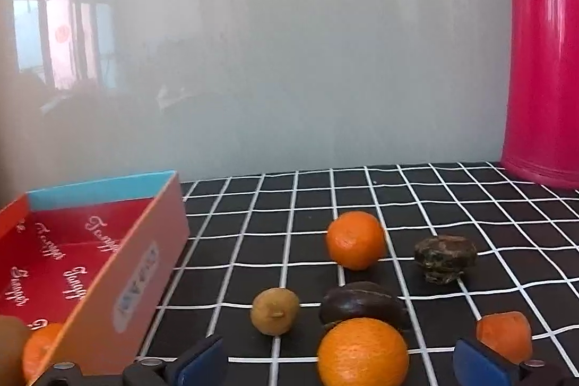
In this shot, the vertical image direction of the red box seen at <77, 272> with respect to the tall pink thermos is down.
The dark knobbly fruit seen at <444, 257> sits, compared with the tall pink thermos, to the left in the photo.
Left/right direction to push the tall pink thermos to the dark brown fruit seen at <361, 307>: left.
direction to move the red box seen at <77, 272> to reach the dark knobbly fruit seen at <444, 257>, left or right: right
